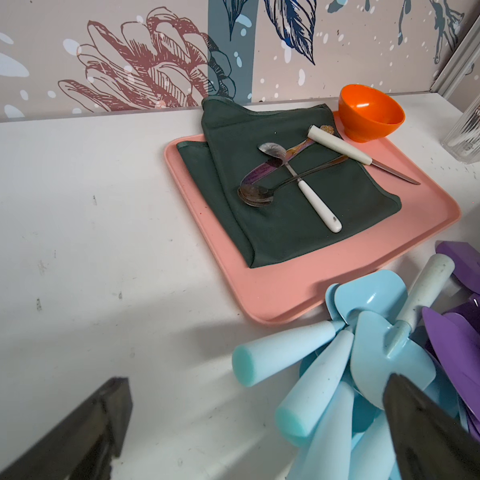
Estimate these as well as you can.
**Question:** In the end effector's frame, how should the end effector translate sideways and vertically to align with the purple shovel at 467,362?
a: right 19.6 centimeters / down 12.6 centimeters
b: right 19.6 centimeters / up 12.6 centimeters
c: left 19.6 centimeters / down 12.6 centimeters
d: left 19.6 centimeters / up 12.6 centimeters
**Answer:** a

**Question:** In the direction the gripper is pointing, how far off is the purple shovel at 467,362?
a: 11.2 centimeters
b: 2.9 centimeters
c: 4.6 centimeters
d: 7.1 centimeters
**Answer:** a

